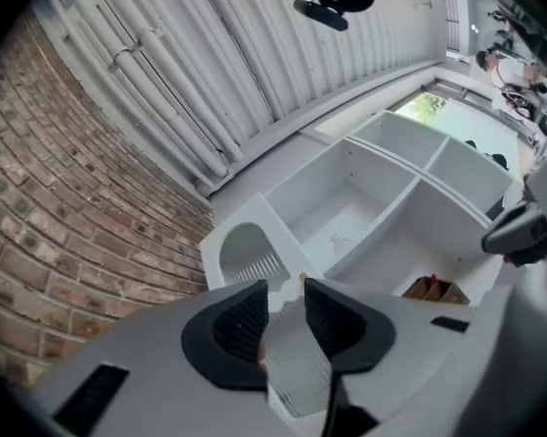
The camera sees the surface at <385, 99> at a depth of 47.1 inches.
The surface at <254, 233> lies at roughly 19.0 inches from the camera.
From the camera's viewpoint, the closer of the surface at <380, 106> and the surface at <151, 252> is the surface at <151, 252>.
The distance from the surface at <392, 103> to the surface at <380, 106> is 10.4 inches.
